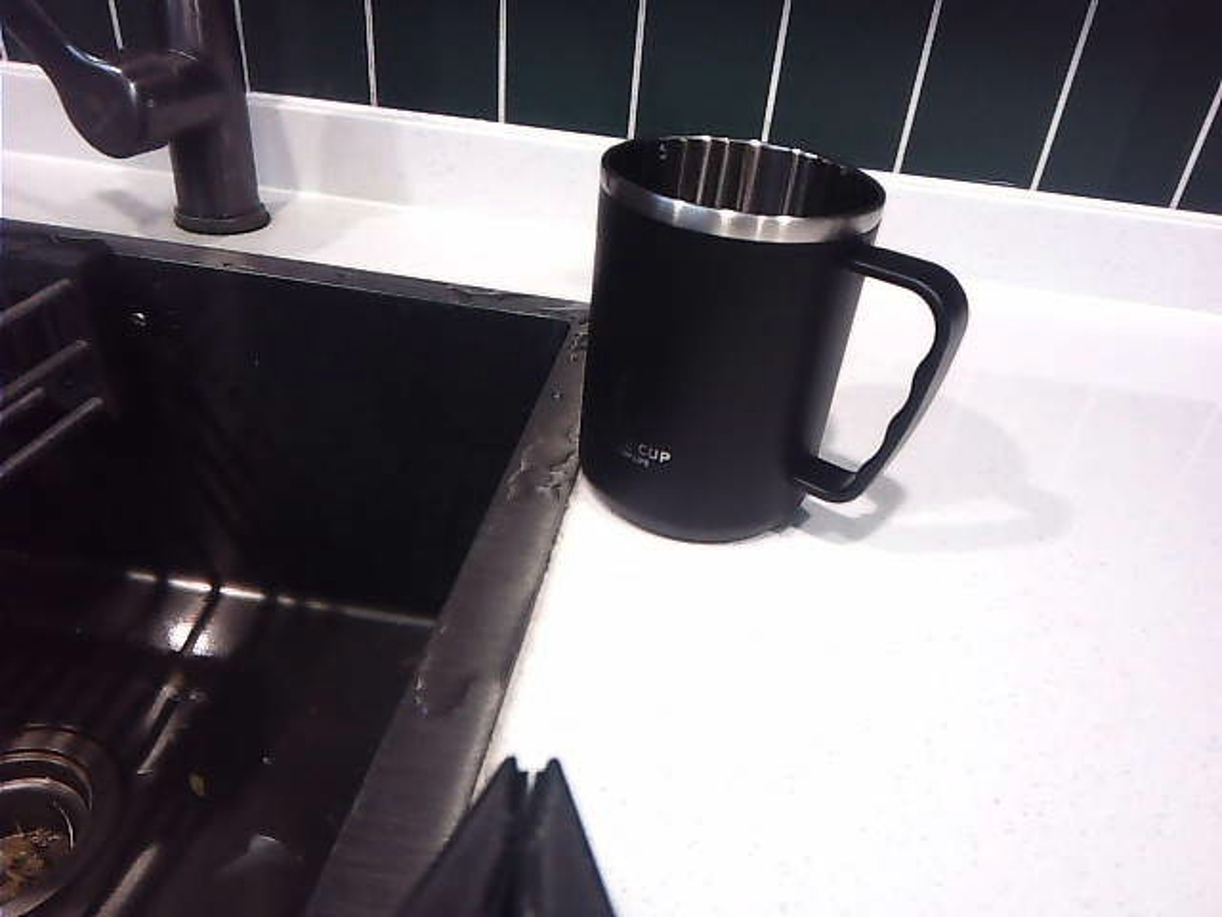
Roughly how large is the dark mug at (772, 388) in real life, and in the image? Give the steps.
Physical size ≈ 12.6 cm
Edge pixels: (762, 530), (791, 149)
Apparent size = sqrt((791 - 762)^2 + (530 - 149)^2) = 382 px
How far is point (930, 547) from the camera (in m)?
0.296
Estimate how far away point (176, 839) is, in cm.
39.6
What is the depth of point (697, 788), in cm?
20.8
